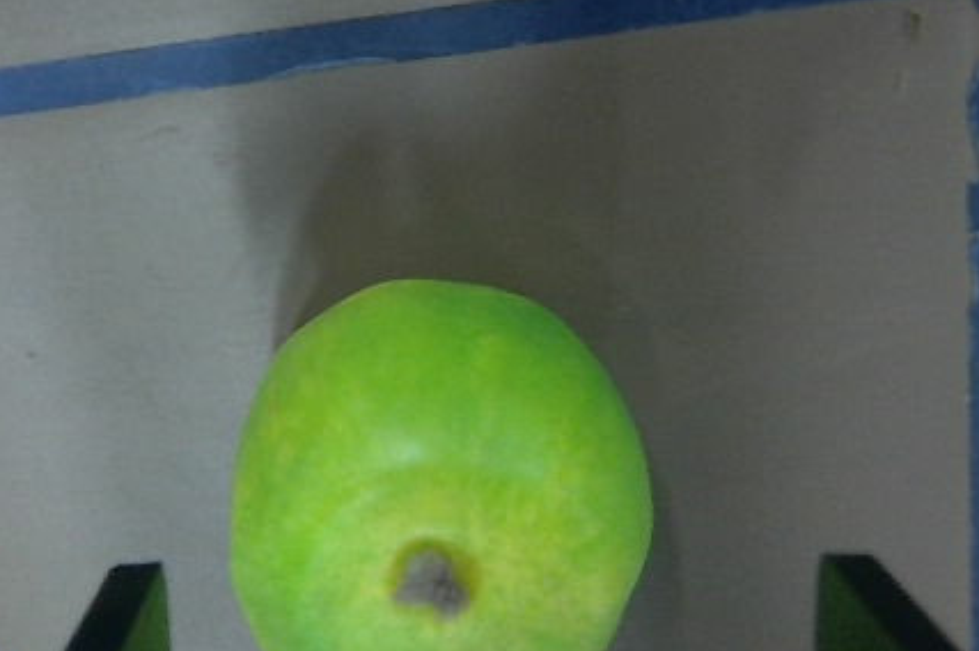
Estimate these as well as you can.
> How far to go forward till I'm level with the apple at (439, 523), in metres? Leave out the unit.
0.010
